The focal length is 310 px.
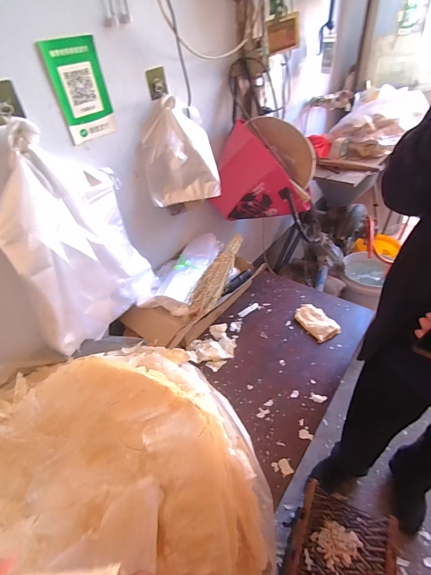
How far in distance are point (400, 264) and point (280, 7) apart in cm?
84.2

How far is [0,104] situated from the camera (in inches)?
21.50

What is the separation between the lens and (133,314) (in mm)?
840

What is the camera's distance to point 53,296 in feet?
2.204

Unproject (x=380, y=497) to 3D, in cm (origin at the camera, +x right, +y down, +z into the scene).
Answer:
(62.7, 79.6, 117.5)

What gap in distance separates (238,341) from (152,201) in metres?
0.458

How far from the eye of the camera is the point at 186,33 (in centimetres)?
82.8

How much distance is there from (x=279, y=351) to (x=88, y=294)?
493 millimetres

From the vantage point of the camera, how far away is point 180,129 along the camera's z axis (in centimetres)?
82.9

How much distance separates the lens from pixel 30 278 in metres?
0.611

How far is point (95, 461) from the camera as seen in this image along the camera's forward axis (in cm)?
56.9

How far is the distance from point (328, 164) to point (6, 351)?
1.312 metres

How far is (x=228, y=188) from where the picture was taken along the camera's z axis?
1.041 m

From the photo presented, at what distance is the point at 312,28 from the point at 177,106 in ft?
2.768

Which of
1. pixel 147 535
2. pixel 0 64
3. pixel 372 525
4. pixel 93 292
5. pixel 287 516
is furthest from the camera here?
pixel 287 516

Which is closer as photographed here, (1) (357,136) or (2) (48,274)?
(2) (48,274)

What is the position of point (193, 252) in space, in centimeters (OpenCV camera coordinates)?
(-6.9, -11.1, 98.4)

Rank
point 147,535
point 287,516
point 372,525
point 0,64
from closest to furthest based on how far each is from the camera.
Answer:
point 147,535
point 0,64
point 372,525
point 287,516

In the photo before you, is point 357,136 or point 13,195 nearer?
point 13,195

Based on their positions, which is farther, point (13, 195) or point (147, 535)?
point (13, 195)

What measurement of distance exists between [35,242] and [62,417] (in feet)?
1.150

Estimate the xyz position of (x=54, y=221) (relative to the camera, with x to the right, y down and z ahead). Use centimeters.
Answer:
(-30.6, -12.6, 58.9)

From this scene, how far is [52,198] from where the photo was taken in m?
0.591
